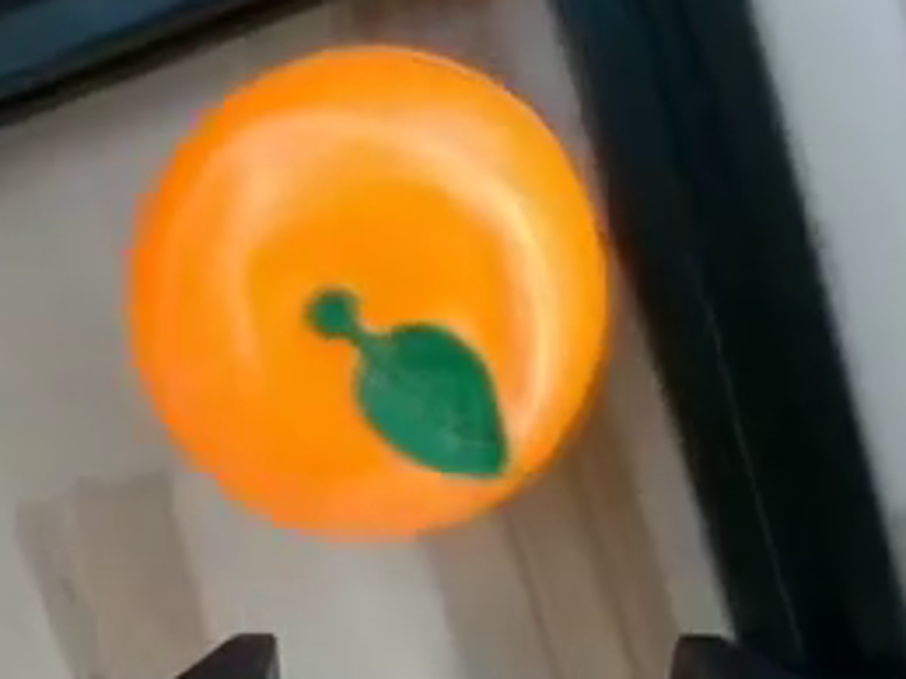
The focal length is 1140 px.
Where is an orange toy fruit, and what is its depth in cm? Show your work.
Pixel: (369, 285)
Opposite edges: (369, 47), (369, 537)
Size in pixels = 537 - 47 = 490 px
Physical size ~ 4.8 cm
Distance = focal length * physical size / size in pixels = 1140 * 4.8 / 490 = 11.2 cm
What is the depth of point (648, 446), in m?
0.150
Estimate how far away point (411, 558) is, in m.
0.158
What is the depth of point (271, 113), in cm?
10.6
